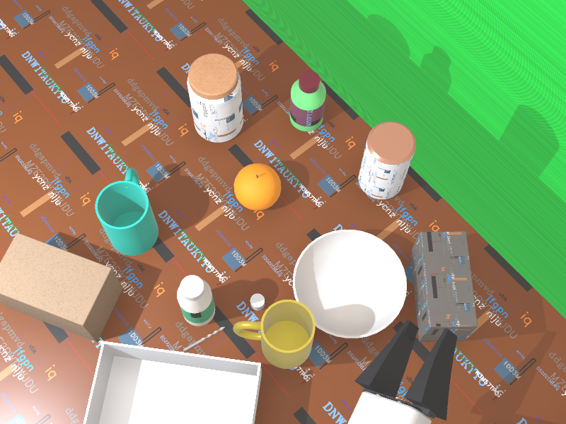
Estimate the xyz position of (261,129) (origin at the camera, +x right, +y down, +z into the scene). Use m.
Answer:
(-0.033, -0.126, 1.194)

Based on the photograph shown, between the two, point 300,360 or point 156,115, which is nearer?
point 300,360

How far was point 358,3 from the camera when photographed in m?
1.502

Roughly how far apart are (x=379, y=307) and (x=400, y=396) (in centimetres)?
12.2

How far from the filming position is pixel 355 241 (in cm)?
110.0

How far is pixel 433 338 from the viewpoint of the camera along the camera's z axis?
104.9 centimetres

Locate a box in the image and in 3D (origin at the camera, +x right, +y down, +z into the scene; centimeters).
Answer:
(443,285), at (20.8, 9.6, 101.9)

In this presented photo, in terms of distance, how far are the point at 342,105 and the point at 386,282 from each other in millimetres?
295

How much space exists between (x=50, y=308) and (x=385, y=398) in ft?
1.422

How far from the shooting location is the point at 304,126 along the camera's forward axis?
3.870 ft

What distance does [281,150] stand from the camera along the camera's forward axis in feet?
3.874

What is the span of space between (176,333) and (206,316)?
0.180 feet

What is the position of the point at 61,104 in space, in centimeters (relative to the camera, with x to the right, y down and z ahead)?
(-34.0, -16.6, 120.7)

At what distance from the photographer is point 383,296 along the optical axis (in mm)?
1083

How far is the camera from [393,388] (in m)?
0.915

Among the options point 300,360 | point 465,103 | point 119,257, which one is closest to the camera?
point 300,360

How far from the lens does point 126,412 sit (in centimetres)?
102.1

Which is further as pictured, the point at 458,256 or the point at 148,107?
the point at 148,107
